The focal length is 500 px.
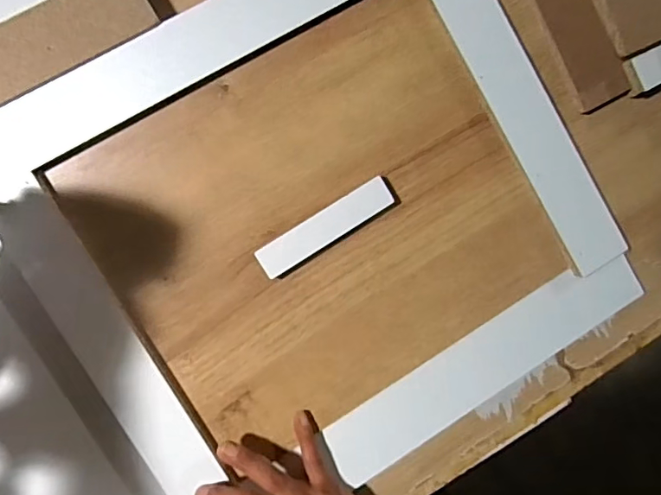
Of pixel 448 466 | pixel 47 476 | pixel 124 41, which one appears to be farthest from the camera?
pixel 448 466

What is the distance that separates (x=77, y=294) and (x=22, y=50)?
0.18 metres

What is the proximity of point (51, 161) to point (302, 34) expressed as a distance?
0.22 meters

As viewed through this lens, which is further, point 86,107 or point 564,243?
point 564,243

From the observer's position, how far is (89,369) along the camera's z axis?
0.39 meters

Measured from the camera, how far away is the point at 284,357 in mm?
412

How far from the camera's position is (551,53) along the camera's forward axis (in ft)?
1.41

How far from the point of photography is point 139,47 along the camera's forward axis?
1.214 feet

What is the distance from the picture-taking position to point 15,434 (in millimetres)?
398

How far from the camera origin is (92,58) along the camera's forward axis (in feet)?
1.21

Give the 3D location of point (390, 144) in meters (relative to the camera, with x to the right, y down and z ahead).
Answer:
(0.050, -0.086, 0.407)

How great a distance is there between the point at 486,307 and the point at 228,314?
0.22 m

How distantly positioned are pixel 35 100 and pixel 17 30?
0.05 meters

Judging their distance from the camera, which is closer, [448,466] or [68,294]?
[68,294]

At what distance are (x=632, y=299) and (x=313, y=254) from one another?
0.975ft

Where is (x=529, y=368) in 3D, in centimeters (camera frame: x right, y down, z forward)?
(17.8, 10.8, 44.7)

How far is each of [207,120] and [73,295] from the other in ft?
0.55

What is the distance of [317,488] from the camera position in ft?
1.33

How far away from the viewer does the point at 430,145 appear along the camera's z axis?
1.351ft

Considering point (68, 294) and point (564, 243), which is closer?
point (68, 294)

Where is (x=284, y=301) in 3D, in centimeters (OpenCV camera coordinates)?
(-3.7, 4.3, 40.8)

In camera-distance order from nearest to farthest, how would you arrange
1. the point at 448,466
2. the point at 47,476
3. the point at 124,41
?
1. the point at 124,41
2. the point at 47,476
3. the point at 448,466

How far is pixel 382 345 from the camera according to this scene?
42.1 centimetres
